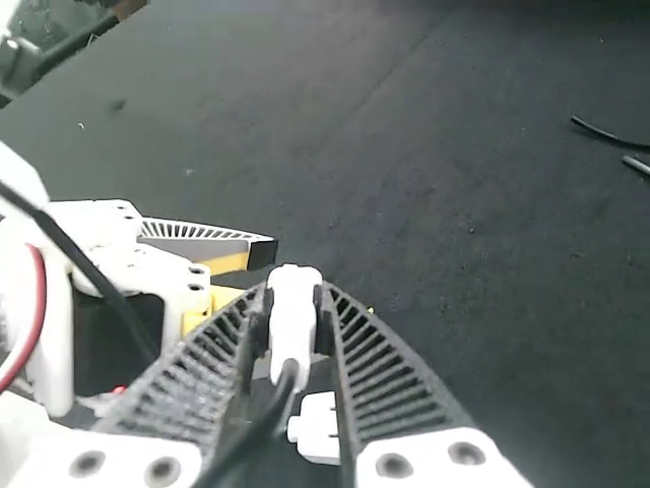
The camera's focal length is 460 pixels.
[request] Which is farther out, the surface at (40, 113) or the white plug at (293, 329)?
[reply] the surface at (40, 113)
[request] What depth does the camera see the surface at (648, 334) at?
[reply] about 20.7 cm
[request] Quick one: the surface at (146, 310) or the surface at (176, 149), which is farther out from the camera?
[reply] the surface at (176, 149)
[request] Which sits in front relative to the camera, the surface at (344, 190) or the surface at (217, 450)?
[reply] the surface at (217, 450)
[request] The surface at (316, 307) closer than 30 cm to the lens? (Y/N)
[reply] Y
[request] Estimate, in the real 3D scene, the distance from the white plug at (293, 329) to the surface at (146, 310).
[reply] about 5.0 cm
